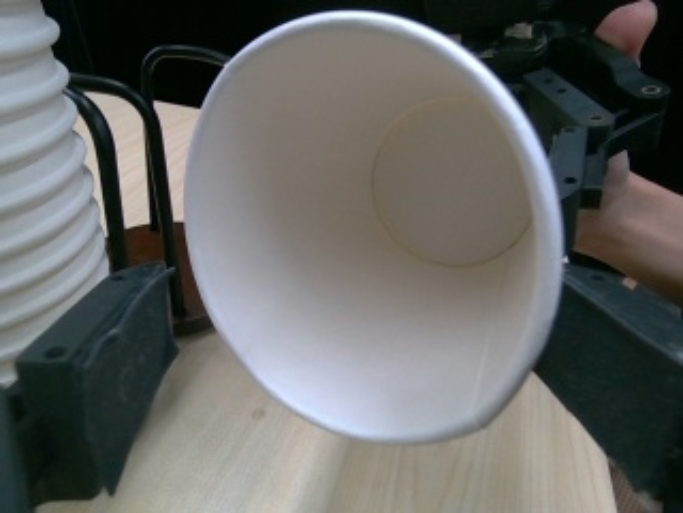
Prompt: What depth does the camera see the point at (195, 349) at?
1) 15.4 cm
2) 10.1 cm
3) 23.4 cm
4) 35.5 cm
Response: 3

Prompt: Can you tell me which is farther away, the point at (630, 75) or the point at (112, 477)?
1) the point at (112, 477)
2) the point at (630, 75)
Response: 2

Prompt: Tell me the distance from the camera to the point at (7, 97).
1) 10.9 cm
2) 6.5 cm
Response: 1

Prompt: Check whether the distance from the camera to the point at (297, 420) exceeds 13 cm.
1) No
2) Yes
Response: 2

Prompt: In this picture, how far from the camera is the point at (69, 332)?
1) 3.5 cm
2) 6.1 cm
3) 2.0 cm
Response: 2

